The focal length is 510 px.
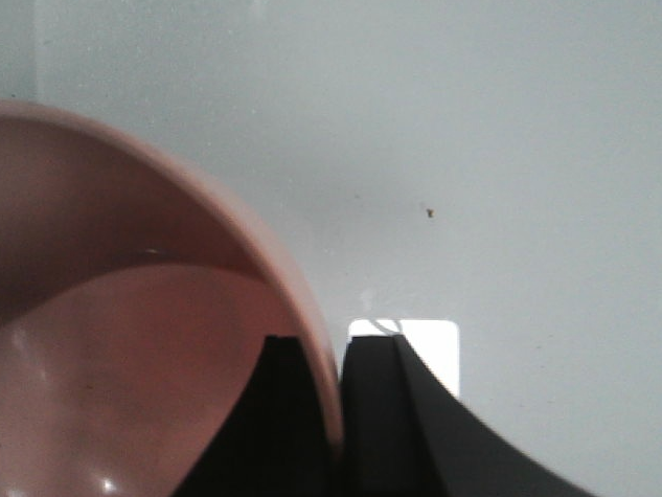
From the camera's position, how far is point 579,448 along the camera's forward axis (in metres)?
0.24

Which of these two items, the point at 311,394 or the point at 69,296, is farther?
the point at 69,296

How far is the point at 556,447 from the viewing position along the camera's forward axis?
23.7 cm

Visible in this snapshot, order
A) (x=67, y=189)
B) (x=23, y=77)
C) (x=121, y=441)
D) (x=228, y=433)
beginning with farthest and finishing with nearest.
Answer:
(x=23, y=77), (x=121, y=441), (x=67, y=189), (x=228, y=433)

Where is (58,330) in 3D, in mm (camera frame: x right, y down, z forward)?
(-85, 25, 161)

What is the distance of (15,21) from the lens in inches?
8.57

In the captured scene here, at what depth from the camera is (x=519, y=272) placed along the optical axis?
0.761 ft

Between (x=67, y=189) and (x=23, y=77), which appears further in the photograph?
(x=23, y=77)

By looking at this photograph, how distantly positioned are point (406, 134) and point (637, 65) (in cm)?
10.7

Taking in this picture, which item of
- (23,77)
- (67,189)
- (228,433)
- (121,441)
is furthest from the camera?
(23,77)

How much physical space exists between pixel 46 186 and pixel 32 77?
11.4cm

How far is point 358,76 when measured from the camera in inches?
8.85

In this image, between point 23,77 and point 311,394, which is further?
point 23,77

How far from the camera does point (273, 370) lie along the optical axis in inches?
3.77

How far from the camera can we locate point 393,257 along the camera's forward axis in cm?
22.9

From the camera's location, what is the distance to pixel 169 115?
0.22 metres

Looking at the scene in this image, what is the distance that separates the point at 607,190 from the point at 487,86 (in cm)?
7.1

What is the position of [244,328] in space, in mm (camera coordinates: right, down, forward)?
(-27, 25, 163)

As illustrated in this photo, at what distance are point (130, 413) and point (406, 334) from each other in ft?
0.39

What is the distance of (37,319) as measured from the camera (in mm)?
160

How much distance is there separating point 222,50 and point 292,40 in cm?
3.1

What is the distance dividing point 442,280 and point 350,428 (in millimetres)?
155

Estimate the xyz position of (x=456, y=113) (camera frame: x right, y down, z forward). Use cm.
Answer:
(5.5, -6.0, 22.7)
